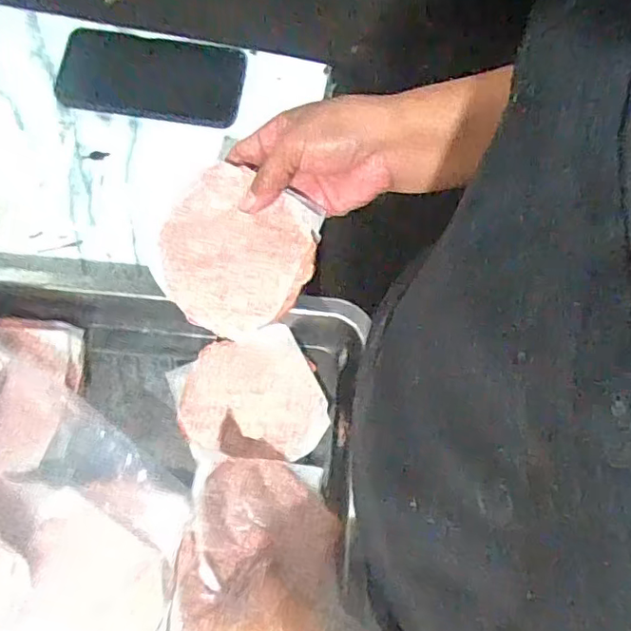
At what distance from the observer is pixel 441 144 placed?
0.344 m

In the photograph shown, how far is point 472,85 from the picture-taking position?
1.089 feet

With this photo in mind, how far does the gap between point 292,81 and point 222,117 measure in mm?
78

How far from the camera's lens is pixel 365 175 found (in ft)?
1.190

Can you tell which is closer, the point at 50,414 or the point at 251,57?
the point at 50,414

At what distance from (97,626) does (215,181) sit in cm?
31.2

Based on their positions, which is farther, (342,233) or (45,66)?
(45,66)

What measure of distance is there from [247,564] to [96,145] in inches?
15.61

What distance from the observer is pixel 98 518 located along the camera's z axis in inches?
16.17

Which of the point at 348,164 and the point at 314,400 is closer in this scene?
the point at 348,164

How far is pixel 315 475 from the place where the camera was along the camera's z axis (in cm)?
43.6

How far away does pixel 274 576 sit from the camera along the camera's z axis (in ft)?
1.158

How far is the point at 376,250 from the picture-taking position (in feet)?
1.440

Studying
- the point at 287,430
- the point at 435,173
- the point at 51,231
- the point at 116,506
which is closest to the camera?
the point at 435,173

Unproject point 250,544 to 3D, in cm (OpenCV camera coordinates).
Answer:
(-4.2, 14.7, 37.5)

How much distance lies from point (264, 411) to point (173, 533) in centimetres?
11.1

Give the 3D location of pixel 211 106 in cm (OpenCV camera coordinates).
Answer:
(-9.7, -19.5, 54.8)

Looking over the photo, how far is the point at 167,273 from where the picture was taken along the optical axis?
41.8cm

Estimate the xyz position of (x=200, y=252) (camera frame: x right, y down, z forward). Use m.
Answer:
(-0.081, -0.044, 0.411)

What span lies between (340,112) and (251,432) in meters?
0.252

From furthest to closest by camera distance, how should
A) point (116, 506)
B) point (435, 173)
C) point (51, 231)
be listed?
point (51, 231) → point (116, 506) → point (435, 173)

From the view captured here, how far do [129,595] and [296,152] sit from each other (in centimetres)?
31.7

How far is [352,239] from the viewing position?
43.7cm
